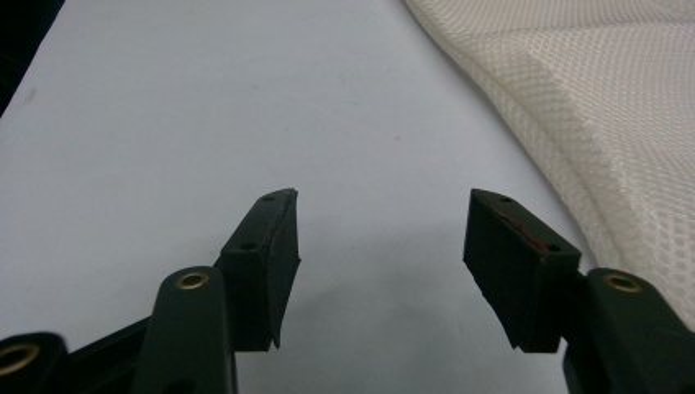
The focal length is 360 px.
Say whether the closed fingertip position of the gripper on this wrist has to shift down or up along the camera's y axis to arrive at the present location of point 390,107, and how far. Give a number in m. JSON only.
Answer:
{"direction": "up", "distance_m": 0.053}

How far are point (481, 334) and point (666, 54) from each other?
0.194m

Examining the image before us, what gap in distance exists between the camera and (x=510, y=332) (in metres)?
0.078

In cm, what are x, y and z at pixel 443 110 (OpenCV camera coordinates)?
(4.9, -4.4, 18.1)

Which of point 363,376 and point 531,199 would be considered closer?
point 363,376

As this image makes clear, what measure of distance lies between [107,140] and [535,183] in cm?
19.3

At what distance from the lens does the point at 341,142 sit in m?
0.165

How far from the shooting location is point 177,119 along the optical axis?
17.3cm

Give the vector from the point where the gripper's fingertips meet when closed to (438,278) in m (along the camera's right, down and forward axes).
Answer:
(0.022, 0.021, 0.011)

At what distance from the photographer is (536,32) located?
0.188 m

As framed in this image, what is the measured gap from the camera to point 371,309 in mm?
117

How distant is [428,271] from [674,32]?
21.1cm

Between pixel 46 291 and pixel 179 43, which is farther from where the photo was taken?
pixel 179 43

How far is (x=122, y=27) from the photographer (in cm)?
22.5

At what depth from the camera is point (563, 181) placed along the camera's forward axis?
0.471 ft

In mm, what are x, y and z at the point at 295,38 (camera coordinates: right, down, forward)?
(-32, -98, 220)

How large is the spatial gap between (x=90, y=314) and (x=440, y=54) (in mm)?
209

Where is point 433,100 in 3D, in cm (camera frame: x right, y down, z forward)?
(4.5, -5.0, 18.5)

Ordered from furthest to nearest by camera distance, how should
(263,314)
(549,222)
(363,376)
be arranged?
1. (549,222)
2. (363,376)
3. (263,314)

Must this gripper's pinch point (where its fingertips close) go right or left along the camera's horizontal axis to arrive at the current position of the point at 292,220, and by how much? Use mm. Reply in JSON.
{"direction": "left", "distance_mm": 24}

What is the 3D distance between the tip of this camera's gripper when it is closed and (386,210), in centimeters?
2.9

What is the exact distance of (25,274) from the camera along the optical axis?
123mm

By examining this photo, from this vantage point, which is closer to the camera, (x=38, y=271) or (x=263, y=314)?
(x=263, y=314)

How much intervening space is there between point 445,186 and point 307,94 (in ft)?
0.285

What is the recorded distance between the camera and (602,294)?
0.201ft

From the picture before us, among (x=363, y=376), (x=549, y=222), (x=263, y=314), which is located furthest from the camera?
(x=549, y=222)

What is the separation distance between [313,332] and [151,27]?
0.727 ft
